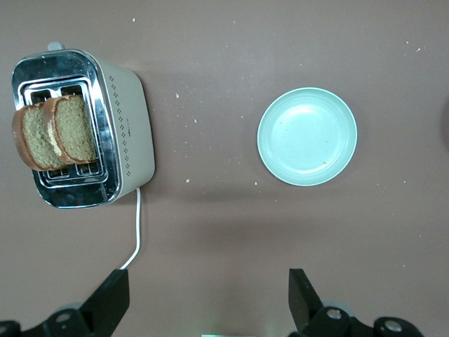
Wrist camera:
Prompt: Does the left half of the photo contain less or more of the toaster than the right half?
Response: more

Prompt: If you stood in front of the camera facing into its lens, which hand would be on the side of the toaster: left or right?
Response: right

